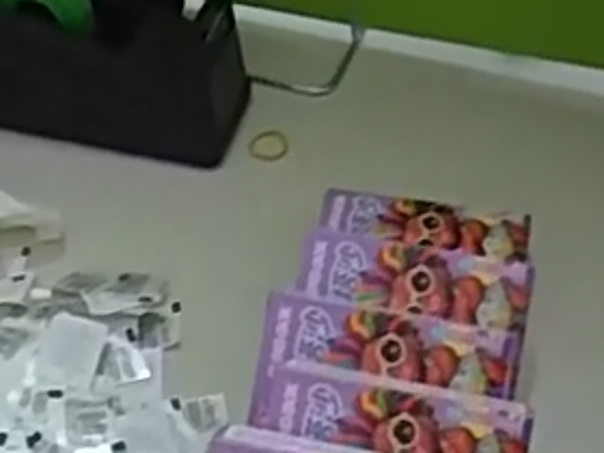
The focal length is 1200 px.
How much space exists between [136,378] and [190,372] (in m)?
0.023

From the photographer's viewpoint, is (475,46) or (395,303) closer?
(395,303)

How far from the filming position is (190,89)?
563mm

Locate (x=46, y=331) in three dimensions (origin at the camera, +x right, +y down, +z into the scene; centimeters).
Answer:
(-10.5, 4.3, 48.9)

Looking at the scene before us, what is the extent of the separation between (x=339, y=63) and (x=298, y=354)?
0.226 m

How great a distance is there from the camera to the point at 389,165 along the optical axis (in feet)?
1.872

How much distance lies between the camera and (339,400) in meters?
0.422

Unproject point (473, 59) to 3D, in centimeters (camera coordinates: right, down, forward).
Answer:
(9.0, -8.8, 63.4)

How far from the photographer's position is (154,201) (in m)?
0.564

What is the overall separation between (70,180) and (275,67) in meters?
0.126

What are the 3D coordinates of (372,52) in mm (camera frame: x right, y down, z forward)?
(37, -92, 633)

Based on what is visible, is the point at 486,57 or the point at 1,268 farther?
the point at 486,57

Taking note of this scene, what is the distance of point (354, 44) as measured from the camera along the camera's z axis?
635 millimetres

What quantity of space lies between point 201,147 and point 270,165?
1.36 inches

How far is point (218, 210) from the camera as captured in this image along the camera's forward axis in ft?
1.846

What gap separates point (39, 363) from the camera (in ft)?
1.574

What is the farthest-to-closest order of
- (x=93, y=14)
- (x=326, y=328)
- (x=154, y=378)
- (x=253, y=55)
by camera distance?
(x=253, y=55), (x=93, y=14), (x=154, y=378), (x=326, y=328)

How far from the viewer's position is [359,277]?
1.558 feet

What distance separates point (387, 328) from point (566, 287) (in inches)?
5.07

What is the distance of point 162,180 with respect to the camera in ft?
1.886

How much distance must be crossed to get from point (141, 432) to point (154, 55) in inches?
7.32

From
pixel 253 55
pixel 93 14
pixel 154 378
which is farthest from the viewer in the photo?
pixel 253 55

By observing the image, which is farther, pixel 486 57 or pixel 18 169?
pixel 486 57
